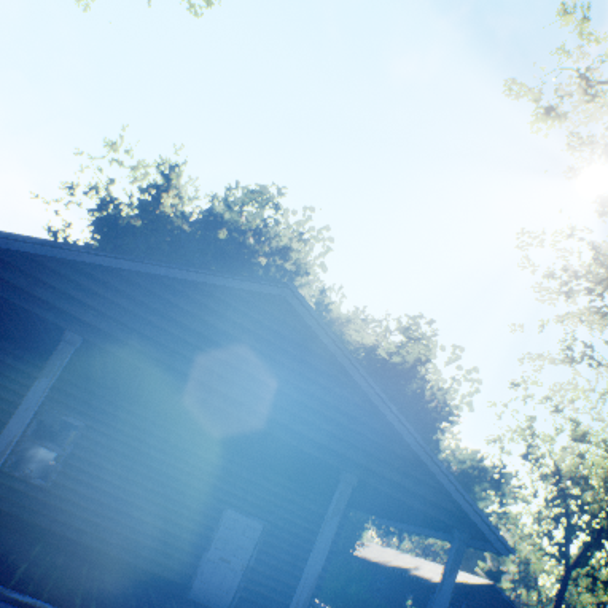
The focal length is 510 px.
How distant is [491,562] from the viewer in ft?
221

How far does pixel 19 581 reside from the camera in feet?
24.1

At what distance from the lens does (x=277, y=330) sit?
8791mm

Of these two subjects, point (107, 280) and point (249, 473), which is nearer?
point (107, 280)

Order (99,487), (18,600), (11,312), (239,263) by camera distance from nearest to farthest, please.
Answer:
(18,600) < (11,312) < (99,487) < (239,263)

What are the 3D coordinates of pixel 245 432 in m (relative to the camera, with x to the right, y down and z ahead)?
(-1.07, 2.39, 9.19)

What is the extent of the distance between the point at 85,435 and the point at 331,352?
6.86 metres

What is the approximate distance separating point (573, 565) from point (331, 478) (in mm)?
45642

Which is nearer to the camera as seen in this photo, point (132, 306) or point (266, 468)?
point (132, 306)

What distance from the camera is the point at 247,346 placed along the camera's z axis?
8515 mm

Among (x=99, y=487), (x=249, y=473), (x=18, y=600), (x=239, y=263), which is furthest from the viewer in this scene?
(x=239, y=263)

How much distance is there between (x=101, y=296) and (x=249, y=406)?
287 cm

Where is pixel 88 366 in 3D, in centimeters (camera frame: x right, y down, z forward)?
(-432, 131, 1014)

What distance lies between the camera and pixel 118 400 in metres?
12.2

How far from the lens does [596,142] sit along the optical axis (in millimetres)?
15929

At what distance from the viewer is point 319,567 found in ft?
25.9

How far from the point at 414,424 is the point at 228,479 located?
31.3 m

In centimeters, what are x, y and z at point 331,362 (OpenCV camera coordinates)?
(49, 108, 898)

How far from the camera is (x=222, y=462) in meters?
12.6

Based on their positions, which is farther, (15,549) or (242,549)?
(242,549)

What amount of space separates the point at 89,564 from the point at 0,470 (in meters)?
2.86

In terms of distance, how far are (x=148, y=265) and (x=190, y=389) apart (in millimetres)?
2016

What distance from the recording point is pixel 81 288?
7.86 metres
